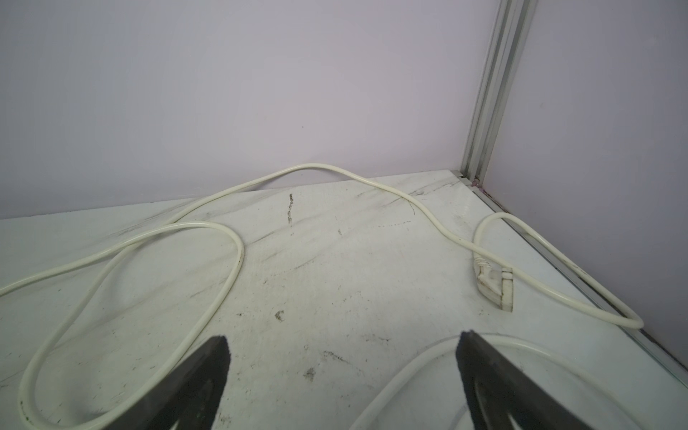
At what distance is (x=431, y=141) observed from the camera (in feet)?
1.422

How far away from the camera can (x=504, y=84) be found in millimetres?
362

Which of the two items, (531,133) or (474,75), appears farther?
(474,75)

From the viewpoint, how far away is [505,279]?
204mm

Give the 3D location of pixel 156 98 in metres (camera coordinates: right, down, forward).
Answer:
(-0.261, -0.146, 0.345)

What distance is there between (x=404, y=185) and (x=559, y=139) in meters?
0.199

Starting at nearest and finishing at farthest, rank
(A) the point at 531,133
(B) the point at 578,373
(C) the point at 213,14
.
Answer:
(B) the point at 578,373 → (C) the point at 213,14 → (A) the point at 531,133

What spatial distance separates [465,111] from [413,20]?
160 millimetres

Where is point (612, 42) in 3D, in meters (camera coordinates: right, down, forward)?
(0.275, -0.156, 0.243)

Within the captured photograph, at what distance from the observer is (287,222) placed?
328mm

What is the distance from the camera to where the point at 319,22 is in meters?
0.330

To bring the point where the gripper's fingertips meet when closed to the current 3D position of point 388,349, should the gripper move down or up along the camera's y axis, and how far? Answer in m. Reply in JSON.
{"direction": "down", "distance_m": 0.056}

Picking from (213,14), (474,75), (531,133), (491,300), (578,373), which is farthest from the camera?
(474,75)

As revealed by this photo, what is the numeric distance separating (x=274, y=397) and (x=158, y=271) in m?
0.190

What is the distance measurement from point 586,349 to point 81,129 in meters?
0.622

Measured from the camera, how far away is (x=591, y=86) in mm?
264

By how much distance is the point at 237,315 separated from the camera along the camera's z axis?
0.732 ft

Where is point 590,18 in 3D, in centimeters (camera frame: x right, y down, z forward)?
(26.8, -19.0, 25.8)

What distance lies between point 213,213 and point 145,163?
152mm

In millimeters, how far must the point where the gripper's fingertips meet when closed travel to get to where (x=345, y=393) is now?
107

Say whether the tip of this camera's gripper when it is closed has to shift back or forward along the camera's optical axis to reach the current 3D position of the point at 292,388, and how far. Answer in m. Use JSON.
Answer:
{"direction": "forward", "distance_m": 0.081}

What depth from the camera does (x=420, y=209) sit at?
341 millimetres

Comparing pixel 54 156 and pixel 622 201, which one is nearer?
pixel 622 201

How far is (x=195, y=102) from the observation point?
14.03 inches

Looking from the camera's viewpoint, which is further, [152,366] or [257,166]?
[257,166]

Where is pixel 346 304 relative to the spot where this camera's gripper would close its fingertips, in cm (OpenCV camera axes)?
(0.7, 3.5, 13.4)

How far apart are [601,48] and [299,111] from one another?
0.363 metres
